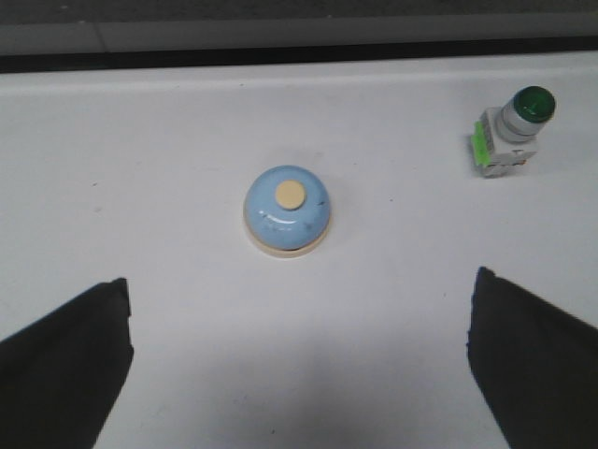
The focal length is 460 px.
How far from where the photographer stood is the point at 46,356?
0.074 metres

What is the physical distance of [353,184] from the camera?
34.8 centimetres

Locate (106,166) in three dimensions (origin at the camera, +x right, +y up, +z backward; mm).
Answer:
(-141, 27, -336)

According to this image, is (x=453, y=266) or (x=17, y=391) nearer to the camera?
(x=17, y=391)

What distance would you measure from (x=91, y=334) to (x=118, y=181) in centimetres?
26.6

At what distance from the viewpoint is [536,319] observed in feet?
0.272

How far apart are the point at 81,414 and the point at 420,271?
0.275 m

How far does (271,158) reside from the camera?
0.350 m

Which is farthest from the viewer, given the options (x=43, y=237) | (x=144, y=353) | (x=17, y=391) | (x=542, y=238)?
(x=542, y=238)

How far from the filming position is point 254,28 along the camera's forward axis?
34.9 centimetres

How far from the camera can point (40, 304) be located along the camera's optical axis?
11.75 inches

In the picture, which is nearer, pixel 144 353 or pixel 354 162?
pixel 144 353

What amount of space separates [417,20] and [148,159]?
22.9cm

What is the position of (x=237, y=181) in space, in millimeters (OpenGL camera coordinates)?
(-46, 16, -341)

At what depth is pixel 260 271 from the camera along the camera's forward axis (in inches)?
12.54

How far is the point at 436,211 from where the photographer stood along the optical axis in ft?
1.130

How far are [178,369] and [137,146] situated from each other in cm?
16.3

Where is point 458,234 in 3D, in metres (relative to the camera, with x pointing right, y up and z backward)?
(0.117, -0.023, -0.339)

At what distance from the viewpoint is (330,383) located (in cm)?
29.6

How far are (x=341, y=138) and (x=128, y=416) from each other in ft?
0.788

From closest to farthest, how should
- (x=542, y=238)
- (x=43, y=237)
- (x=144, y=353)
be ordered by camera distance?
1. (x=144, y=353)
2. (x=43, y=237)
3. (x=542, y=238)

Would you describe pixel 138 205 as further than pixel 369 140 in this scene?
No

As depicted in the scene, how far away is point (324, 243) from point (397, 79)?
6.21 inches
